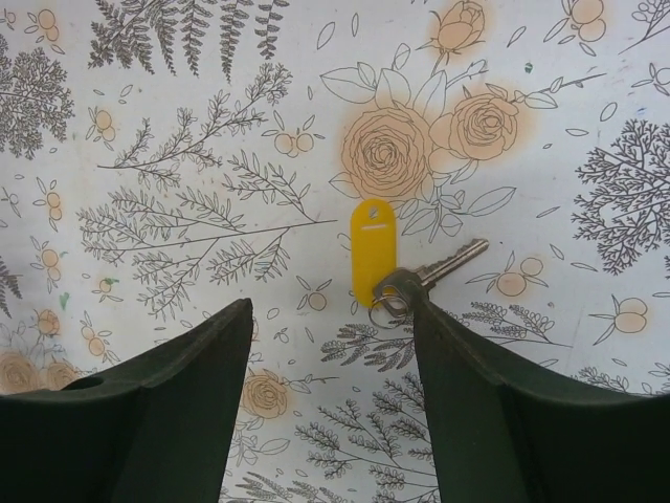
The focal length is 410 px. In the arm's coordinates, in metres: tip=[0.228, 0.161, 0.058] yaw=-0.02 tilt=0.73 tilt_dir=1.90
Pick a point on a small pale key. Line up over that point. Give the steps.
Small pale key: at (410, 283)
Spot straight below the gripper: (363, 278)
Error right in the image ≈ 0.023 m
Error up in the image ≈ -0.001 m
Image right, in the arm's axes = (cos(yaw), sin(yaw)) = (cos(-0.02), sin(-0.02)) = (1.000, -0.020)
Image up, in the arm's axes = (-sin(yaw), cos(yaw)) = (0.020, 1.000)
Move = error right × image right + error up × image up = 0.023 × (1.000, -0.020) + (-0.001) × (0.020, 1.000) = (0.023, -0.001) m
Target = tip + move = (0.228, 0.161) + (0.023, -0.001) = (0.251, 0.160) m
Length of the move = √(0.023² + (-0.001)²) = 0.023 m
Lined up before the move (within 0.02 m)? 0.023 ≥ 0.02, so no
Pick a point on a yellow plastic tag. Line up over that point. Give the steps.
Yellow plastic tag: at (373, 219)
Spot straight below the gripper: (363, 278)
Error right in the image ≈ 0.004 m
Error up in the image ≈ 0.027 m
Image right, in the arm's axes = (cos(yaw), sin(yaw)) = (cos(-0.02), sin(-0.02)) = (1.000, -0.020)
Image up, in the arm's axes = (-sin(yaw), cos(yaw)) = (0.020, 1.000)
Move = error right × image right + error up × image up = 0.004 × (1.000, -0.020) + 0.027 × (0.020, 1.000) = (0.005, 0.027) m
Target = tip + move = (0.228, 0.161) + (0.005, 0.027) = (0.233, 0.188) m
Length of the move = √(0.005² + 0.027²) = 0.027 m
Lined up before the move (within 0.02 m)? 0.027 ≥ 0.02, so no
